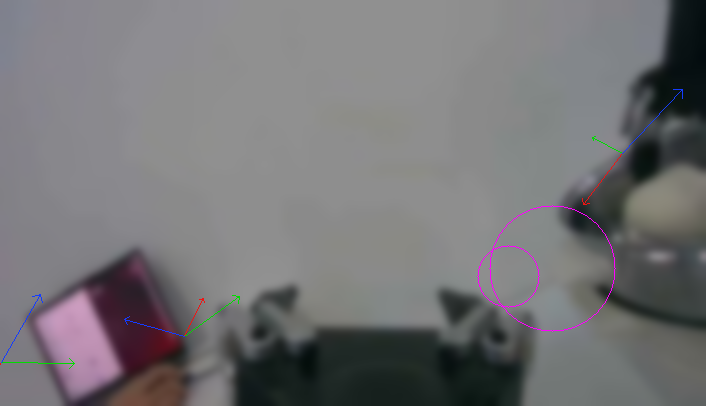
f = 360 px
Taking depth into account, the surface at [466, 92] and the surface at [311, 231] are 15.2 inches apart.
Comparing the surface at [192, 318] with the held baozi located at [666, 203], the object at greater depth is the surface at [192, 318].
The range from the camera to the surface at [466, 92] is 24.8 inches.
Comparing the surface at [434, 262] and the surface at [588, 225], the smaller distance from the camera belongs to the surface at [588, 225].
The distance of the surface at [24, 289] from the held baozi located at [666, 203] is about 46.1 inches.
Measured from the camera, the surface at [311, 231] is 28.4 inches away.
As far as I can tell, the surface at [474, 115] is 25.0 inches from the camera.
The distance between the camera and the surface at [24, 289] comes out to 32.8 inches.
